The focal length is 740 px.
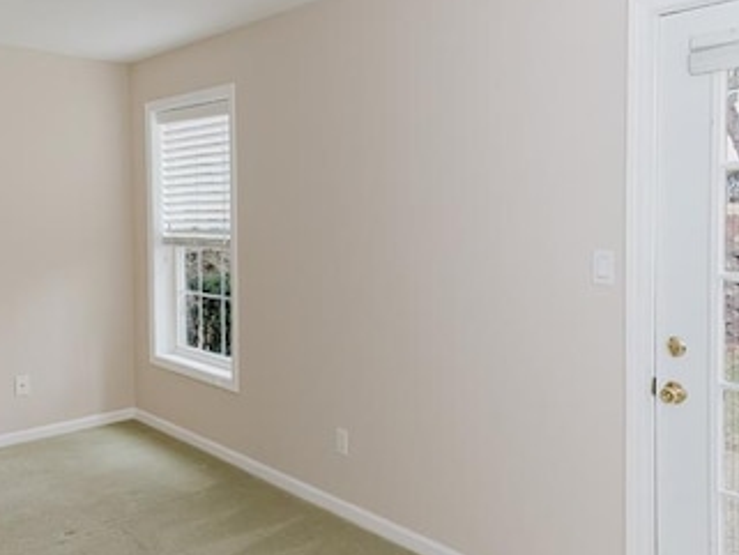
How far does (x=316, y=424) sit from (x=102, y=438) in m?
1.85

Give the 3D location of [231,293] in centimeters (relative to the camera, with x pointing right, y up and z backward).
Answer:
(-83, -10, -437)

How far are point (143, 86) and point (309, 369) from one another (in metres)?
2.48

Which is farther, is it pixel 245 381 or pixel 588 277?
pixel 245 381

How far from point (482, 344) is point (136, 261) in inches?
123

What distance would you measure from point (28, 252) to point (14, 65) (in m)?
1.15

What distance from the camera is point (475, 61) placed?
290cm

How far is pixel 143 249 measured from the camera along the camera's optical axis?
5.12m

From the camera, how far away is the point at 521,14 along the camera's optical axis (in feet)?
9.03

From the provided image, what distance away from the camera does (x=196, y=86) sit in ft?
14.7

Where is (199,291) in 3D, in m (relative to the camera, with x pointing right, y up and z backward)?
(-1.15, -0.10, -4.91)

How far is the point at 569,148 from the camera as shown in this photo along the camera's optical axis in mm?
2611

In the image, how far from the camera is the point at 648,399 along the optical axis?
2445mm

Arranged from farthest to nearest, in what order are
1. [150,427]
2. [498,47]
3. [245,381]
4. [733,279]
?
[150,427], [245,381], [498,47], [733,279]

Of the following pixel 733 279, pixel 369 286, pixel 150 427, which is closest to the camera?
pixel 733 279

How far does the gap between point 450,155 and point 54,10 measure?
7.31ft

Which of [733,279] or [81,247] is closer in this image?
[733,279]

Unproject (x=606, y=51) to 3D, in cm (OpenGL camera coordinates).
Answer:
(76, 72, -251)

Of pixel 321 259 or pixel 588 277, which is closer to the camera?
pixel 588 277

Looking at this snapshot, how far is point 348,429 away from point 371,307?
0.62 meters

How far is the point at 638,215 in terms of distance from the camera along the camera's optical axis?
243 cm

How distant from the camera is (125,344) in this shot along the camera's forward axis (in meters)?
5.20

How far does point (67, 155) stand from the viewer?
4.83 m
